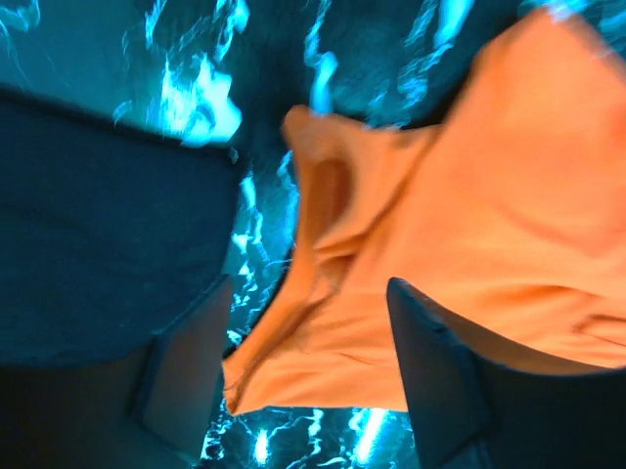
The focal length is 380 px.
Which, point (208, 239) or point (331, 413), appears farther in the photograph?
point (331, 413)

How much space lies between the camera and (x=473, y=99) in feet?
0.637

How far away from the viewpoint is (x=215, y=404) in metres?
0.277

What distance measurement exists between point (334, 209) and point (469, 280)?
9.0 cm

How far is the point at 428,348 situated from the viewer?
101 mm

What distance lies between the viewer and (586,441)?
48mm

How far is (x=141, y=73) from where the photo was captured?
17.9cm

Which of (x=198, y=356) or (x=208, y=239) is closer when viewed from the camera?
(x=198, y=356)

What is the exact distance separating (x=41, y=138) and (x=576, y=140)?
0.274m

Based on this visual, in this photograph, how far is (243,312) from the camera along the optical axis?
9.65 inches

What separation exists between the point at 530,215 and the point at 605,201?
0.055 m

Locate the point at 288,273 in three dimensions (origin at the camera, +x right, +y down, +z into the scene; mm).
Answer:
(-16, 22, 237)

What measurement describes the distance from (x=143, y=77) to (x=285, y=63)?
0.068 meters

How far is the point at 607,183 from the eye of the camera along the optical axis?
0.224 metres

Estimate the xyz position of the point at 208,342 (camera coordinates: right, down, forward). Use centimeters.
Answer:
(-3.3, 3.3, 11.9)

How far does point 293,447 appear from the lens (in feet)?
1.013

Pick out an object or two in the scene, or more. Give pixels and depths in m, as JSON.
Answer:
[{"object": "orange shirt", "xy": [509, 195], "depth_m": 0.208}]

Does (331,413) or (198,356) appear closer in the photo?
(198,356)
